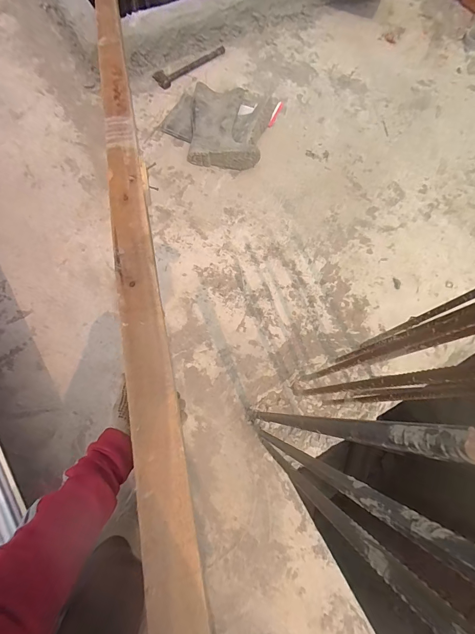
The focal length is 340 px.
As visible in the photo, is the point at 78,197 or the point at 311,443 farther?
the point at 78,197

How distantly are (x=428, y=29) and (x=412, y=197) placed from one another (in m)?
1.021

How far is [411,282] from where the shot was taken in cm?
123.6

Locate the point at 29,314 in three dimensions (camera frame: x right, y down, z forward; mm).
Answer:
(-676, -8, 1101)

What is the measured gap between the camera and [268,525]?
99.5 centimetres

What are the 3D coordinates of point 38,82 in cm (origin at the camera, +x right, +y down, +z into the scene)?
(-83.6, -98.5, 142.1)

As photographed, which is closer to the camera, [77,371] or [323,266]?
[77,371]

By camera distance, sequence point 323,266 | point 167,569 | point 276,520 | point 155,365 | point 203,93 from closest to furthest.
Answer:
point 167,569
point 155,365
point 276,520
point 323,266
point 203,93

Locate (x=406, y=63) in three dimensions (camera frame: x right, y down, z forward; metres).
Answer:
(0.774, -1.163, 1.550)

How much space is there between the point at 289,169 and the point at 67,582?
1378 millimetres

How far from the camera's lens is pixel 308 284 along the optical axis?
1.201 m

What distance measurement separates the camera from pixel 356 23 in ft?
5.376

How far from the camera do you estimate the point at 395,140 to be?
56.11 inches

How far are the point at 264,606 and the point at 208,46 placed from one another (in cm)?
212.6

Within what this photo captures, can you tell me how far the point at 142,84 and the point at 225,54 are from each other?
1.326 feet

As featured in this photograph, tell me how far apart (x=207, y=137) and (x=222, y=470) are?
1151 millimetres

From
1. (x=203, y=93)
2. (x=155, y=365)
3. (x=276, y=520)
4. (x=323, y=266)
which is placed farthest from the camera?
(x=203, y=93)

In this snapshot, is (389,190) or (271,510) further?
(389,190)

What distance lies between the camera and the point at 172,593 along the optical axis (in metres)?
0.367

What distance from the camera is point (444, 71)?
1.555 metres

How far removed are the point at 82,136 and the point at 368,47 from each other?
1.358m

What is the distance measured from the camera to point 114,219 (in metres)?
0.631

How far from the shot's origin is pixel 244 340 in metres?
1.132
